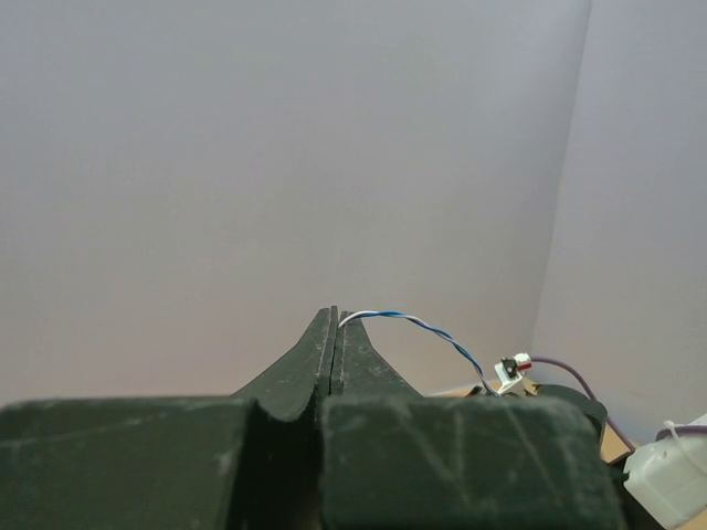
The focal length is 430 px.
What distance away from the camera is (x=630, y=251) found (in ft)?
2.783

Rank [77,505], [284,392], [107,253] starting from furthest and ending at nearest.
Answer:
[107,253] → [284,392] → [77,505]

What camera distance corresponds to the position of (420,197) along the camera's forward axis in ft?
2.634

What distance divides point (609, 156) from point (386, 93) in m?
0.490

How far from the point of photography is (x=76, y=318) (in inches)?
23.84

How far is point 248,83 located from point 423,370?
0.650 meters

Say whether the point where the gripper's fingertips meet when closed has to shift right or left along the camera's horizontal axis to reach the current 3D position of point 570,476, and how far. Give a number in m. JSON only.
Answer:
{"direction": "right", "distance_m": 0.021}

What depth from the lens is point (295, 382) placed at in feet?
0.278

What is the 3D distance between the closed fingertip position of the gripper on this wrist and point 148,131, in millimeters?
548

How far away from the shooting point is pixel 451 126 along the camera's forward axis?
78.9 cm

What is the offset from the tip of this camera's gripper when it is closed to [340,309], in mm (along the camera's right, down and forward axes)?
(-23, 54, 646)

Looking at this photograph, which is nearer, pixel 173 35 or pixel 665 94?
pixel 173 35

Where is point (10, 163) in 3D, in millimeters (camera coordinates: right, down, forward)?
(-423, -131, 523)

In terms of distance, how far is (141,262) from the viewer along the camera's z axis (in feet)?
2.044

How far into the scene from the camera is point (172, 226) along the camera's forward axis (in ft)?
2.058

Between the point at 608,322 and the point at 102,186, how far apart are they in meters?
0.951

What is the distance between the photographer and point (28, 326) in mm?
581

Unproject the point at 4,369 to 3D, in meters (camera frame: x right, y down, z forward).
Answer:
(-0.480, 0.134, 0.584)

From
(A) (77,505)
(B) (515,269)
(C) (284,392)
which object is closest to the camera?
(A) (77,505)

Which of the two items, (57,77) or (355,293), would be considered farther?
(355,293)

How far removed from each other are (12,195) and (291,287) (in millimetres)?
397

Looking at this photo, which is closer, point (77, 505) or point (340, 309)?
point (77, 505)

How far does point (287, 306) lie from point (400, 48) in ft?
1.537

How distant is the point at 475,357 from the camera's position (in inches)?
39.09

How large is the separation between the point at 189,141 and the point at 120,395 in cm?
40.1

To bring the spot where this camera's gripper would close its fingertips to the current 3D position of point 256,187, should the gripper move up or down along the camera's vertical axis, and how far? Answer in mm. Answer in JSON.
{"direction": "up", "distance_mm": 145}

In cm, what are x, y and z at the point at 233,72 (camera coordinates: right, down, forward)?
(-17.3, -27.9, 60.3)
